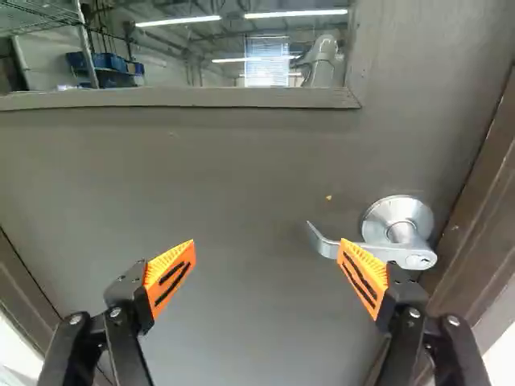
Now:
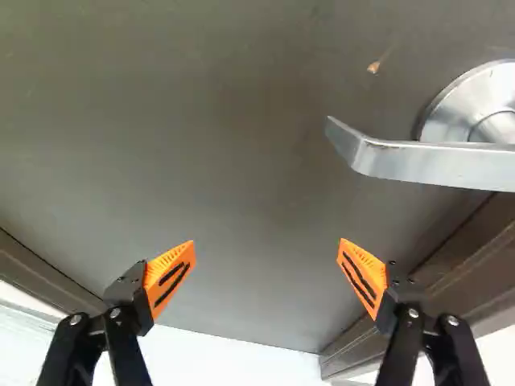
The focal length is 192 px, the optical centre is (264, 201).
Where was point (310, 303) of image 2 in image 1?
[310, 369]
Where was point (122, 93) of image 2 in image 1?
[186, 198]
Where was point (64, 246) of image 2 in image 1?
[90, 302]
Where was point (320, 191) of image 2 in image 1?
[308, 261]
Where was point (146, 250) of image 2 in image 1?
[166, 308]
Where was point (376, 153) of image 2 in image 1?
[329, 244]
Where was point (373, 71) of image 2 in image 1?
[328, 198]
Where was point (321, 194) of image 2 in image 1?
[309, 262]
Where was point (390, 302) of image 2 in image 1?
on the gripper
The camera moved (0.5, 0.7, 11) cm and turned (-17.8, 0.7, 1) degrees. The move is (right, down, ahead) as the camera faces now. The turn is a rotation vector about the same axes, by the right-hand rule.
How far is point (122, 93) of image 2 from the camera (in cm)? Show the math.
Same point in image 1: (186, 198)
Lens distortion: small
Corrected for the turn = (186, 198) rotated by (17.8, -0.7, -1) degrees = (178, 137)
Disparity in x = 178 - 122 = 56 px
Pixels from centre = 178 - 264 = -86 px
Depth = (focal length × move right - pixels from centre × move ahead) / disparity = (192 × 0.5 - (-86) × 11) / 56 = (96 - (-946)) / 56 = 1042 / 56 = 18.6 cm
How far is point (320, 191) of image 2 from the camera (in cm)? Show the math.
Same point in image 1: (308, 261)
Lens distortion: small
Corrected for the turn = (308, 261) rotated by (17.8, -0.7, -1) degrees = (304, 199)
Disparity in x = 304 - 320 = -16 px
Pixels from centre = 304 - 264 = 40 px
Depth = (focal length × move right - pixels from centre × move ahead) / disparity = (192 × 0.5 - 40 × 11) / (-16) = (96 - 440) / (-16) = -344 / (-16) = 21.5 cm
